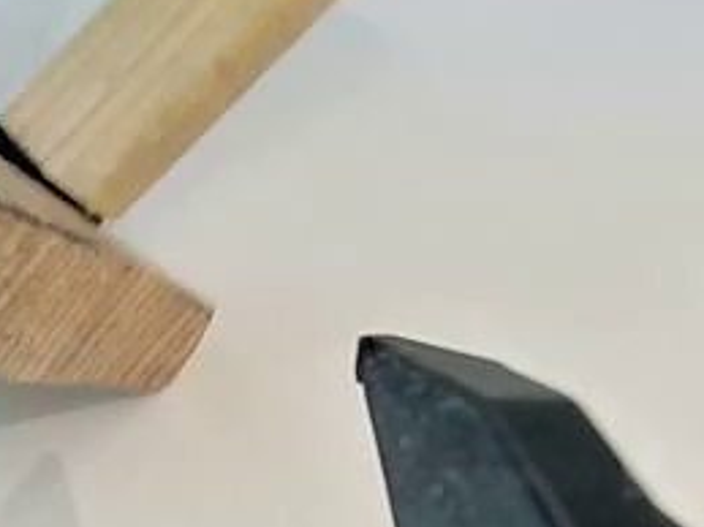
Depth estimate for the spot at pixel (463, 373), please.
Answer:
I'd estimate 3.4 inches.
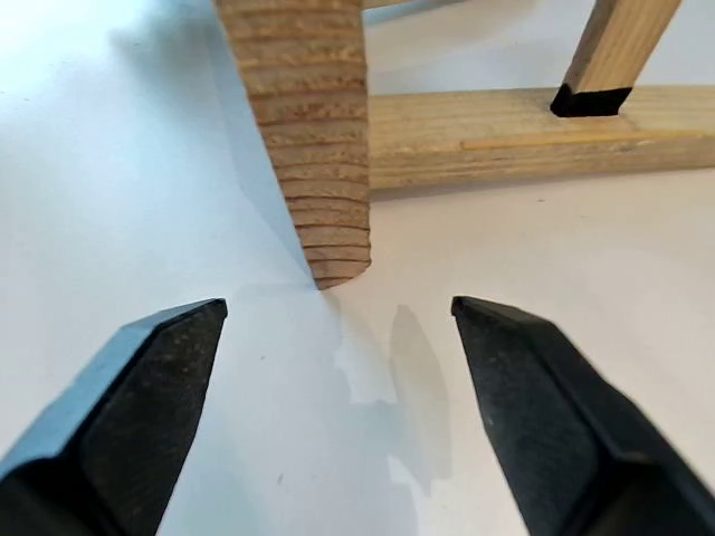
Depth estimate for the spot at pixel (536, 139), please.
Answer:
I'd estimate 5.4 inches.
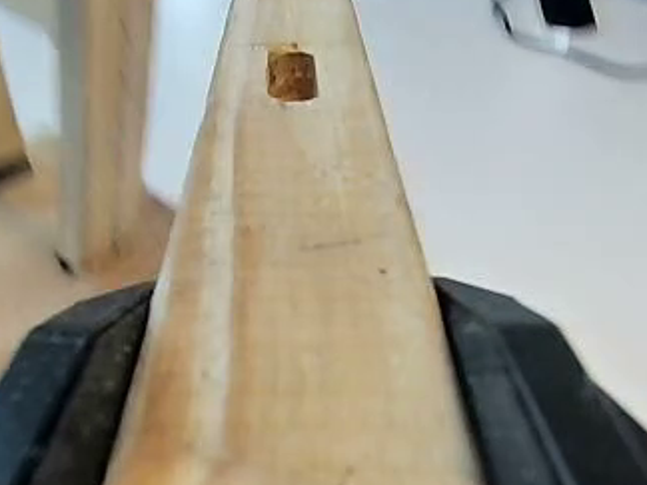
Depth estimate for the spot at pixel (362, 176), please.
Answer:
I'd estimate 4.3 inches.
